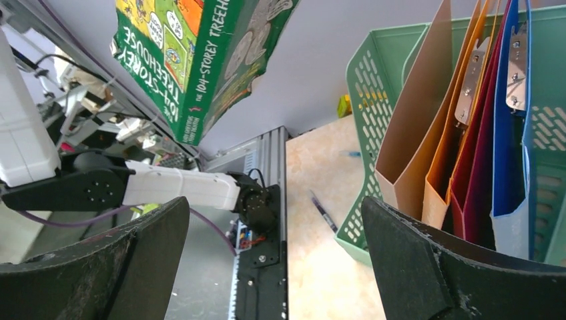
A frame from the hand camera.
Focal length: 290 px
(1) Do you know how far the fingertips are from the blue folder (inches)?
Solution: 5.7 inches
